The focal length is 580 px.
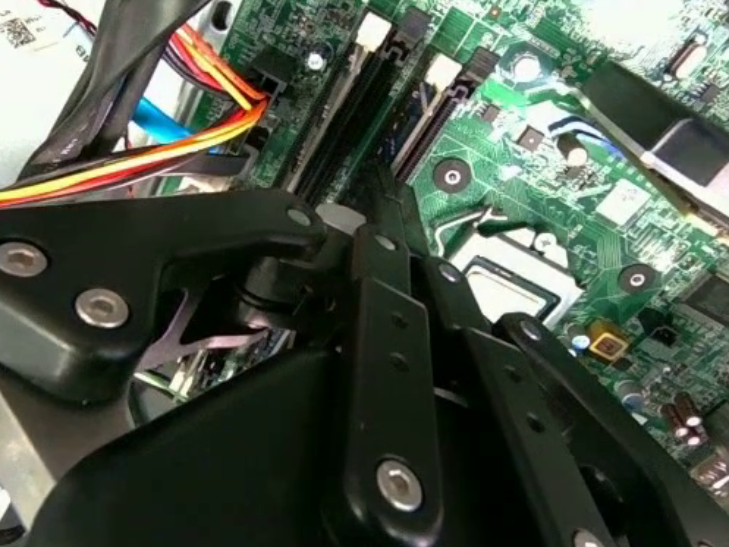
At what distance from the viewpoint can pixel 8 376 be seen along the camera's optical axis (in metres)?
0.07

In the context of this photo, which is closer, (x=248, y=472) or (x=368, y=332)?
(x=248, y=472)

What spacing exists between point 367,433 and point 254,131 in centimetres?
11.7

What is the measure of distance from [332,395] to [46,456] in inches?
1.44

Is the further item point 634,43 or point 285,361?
point 634,43

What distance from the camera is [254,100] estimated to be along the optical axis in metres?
0.15

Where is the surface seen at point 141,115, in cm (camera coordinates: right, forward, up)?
(-5.4, 13.7, 3.8)

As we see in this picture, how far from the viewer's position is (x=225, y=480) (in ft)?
0.21

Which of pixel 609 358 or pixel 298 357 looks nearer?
pixel 298 357

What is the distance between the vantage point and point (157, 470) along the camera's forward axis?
6.1 centimetres

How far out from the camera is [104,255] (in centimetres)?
8.1

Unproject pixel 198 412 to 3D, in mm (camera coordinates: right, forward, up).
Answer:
(-20, 71, -17)

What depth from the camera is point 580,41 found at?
160 millimetres

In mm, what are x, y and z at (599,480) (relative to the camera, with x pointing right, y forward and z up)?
(40, 104, -36)

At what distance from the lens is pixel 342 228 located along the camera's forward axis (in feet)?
0.45

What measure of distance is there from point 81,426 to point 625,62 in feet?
0.53

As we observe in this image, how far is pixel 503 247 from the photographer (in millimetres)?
192

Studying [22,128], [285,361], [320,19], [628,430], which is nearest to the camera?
[285,361]

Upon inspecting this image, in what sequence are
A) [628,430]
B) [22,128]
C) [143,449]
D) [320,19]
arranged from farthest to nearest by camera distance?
[22,128] > [320,19] > [628,430] > [143,449]

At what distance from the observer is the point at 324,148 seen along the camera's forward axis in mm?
170

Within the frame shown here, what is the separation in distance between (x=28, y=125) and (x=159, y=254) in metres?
0.15

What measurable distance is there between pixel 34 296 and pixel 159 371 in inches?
6.70

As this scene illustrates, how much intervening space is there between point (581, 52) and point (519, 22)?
2.0cm
